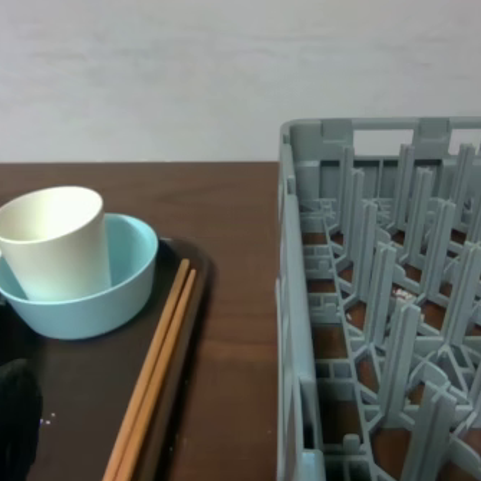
### Taking leftward in the camera view as positive, is the sideways position of the white cup minus that of the gripper negative or positive?
Options: negative | positive
positive

### Suppose the white cup gets bumped rightward in the photo. Does that move it toward the centre?
Options: no | yes
yes

